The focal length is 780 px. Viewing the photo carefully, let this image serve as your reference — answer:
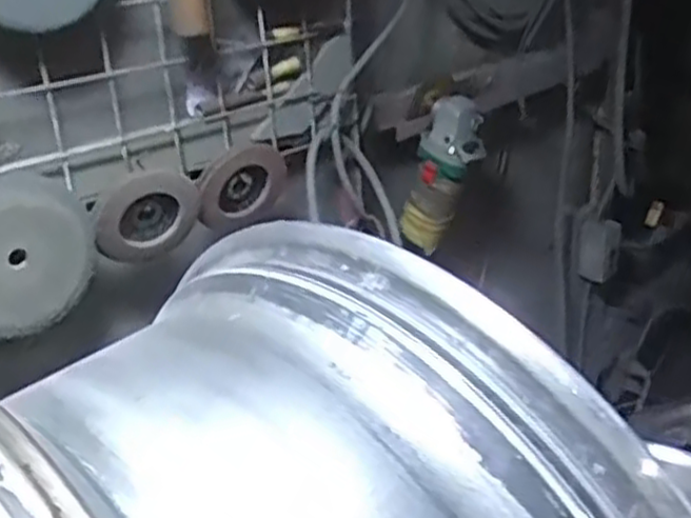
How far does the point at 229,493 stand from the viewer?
29.5cm

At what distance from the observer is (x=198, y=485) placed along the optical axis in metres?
0.297

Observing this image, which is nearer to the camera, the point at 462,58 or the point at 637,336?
the point at 462,58

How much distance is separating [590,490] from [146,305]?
0.510m

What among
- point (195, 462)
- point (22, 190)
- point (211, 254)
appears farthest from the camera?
point (22, 190)

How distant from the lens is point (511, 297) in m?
1.239

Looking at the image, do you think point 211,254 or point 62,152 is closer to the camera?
point 211,254

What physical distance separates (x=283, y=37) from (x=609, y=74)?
582 mm

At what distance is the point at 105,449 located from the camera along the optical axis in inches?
12.39

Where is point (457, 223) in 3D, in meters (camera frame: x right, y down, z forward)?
(0.166, -0.052, 1.152)

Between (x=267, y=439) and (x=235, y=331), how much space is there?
0.082m

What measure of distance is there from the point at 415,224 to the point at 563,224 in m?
0.313

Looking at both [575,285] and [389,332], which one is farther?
[575,285]

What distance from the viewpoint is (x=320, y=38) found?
74.4 cm

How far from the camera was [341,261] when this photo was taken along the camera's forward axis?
0.400m

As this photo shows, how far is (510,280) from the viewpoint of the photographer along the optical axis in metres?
1.212

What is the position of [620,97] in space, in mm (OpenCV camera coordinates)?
(408, -240, 1159)

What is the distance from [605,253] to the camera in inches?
48.23

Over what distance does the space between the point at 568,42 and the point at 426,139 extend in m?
0.299

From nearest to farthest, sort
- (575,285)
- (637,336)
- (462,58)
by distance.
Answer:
(462,58)
(575,285)
(637,336)

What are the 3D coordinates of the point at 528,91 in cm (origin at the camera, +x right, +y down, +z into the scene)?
(23.5, -21.6, 100.3)

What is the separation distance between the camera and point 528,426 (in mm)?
324

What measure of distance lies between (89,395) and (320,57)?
1.567ft
